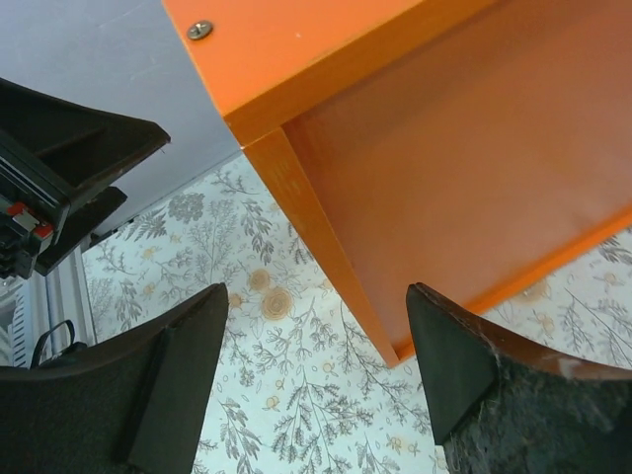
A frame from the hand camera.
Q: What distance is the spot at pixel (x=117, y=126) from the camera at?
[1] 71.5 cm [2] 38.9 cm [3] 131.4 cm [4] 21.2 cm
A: [4] 21.2 cm
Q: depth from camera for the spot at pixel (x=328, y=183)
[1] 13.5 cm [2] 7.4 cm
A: [1] 13.5 cm
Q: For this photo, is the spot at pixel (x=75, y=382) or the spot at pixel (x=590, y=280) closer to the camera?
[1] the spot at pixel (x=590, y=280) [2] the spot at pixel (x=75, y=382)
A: [2] the spot at pixel (x=75, y=382)
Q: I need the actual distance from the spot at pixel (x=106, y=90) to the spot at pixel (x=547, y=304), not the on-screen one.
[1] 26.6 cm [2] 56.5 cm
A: [2] 56.5 cm
